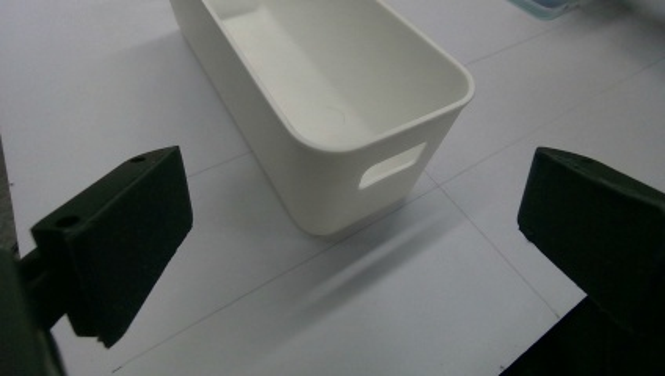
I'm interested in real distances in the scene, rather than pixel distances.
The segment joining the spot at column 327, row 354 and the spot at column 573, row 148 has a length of 25 cm.
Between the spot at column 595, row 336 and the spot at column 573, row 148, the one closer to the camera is the spot at column 595, row 336.
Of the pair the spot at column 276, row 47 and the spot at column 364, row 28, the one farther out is the spot at column 276, row 47.
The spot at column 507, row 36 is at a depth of 36 cm.
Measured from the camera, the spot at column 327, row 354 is 18 cm away.
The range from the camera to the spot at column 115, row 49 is 30 cm.
